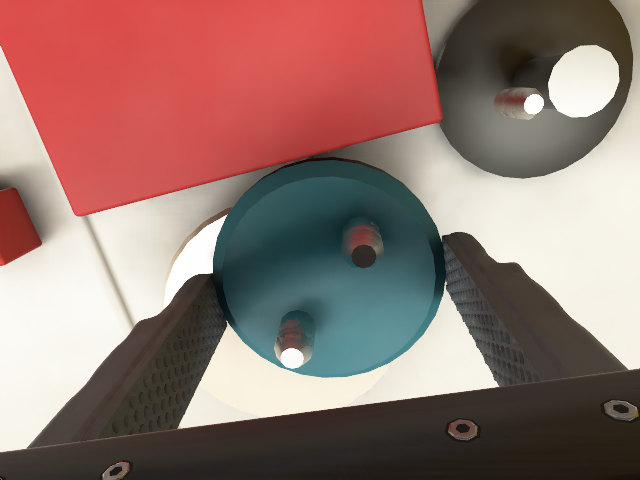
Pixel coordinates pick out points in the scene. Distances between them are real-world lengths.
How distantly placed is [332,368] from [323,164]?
8.1 cm

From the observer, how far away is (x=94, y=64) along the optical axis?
0.518 feet

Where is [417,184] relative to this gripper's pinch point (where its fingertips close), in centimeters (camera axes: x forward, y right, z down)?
(4.0, 4.3, -4.3)

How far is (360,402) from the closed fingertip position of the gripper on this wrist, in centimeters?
11.2

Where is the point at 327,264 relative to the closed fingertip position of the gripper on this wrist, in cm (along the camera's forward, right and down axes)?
(-1.2, -0.1, -0.8)

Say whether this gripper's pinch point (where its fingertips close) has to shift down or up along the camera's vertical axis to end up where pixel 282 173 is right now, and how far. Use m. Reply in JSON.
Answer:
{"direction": "up", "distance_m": 0.040}

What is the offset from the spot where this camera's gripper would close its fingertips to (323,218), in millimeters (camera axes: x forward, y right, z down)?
(-17, -3, -24)

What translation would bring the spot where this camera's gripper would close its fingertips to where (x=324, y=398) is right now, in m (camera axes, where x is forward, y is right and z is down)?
(0.035, -0.002, 0.058)

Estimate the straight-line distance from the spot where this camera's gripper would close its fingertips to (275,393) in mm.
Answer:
70

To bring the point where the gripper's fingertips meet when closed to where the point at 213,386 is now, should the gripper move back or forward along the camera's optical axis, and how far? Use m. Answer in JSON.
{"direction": "forward", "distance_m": 0.035}

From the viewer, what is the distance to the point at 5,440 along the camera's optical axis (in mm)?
282

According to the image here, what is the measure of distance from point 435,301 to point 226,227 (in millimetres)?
84

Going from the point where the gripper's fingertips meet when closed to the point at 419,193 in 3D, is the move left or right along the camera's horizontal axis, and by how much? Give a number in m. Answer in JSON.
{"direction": "right", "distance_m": 0.044}

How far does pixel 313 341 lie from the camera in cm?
16.9

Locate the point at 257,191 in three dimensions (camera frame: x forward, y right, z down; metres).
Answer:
(0.169, -0.023, -0.018)

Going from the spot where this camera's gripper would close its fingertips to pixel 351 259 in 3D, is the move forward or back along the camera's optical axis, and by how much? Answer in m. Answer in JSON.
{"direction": "back", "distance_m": 0.037}

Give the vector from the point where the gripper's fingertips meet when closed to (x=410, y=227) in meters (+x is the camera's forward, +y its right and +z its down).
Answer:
(-0.017, 0.029, -0.021)

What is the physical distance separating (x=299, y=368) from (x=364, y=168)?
8.3 centimetres

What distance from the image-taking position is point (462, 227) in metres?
0.231

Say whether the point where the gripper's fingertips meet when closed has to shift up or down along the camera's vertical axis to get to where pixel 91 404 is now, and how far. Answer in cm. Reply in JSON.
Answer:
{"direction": "down", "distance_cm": 2.1}
